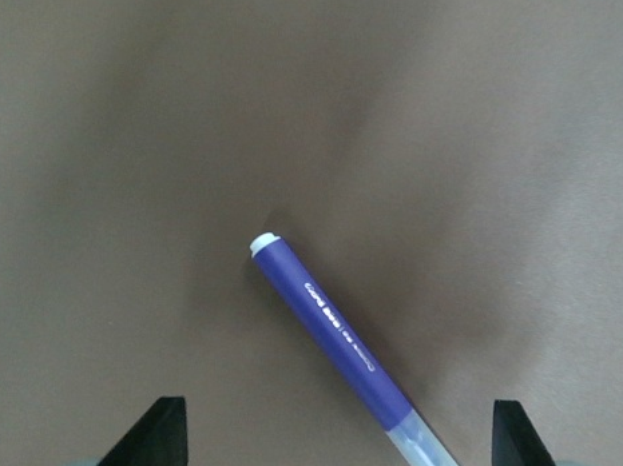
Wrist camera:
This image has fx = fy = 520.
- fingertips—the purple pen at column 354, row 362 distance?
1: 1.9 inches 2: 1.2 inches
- 1: 1.9 inches
